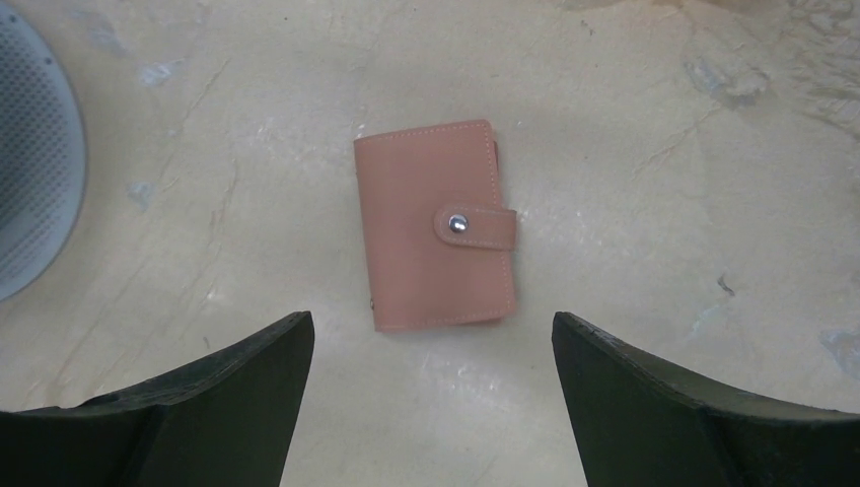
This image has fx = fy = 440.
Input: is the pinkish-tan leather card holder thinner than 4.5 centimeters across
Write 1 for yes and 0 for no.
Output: 0
